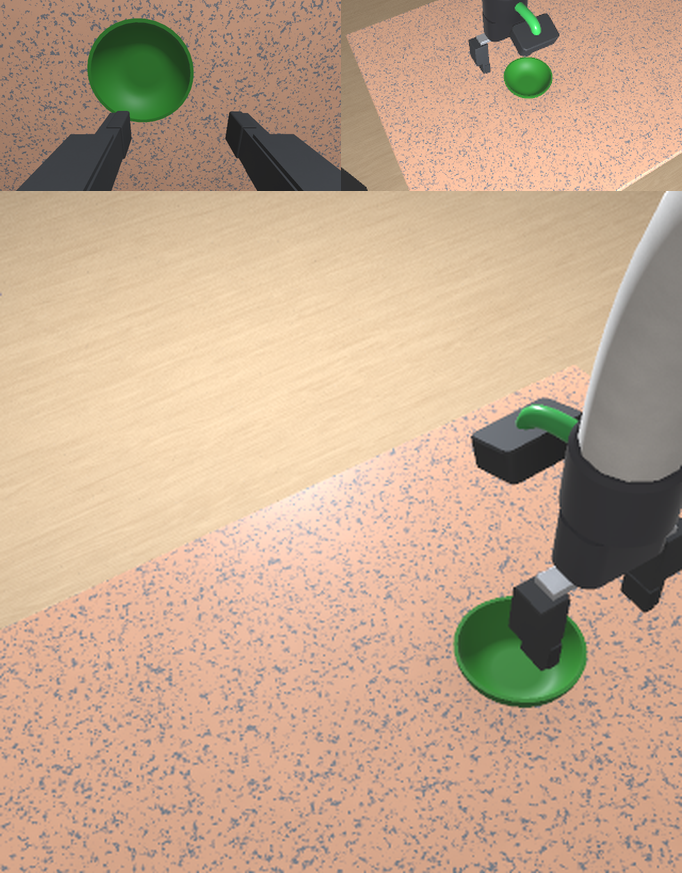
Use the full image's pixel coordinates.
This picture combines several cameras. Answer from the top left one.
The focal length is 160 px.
Lining the jaws up with the bowl requires a translation of 35 millimetres to the left and 30 millimetres up.
The approach-axis offset between the TCP and the bowl is 60 millimetres.
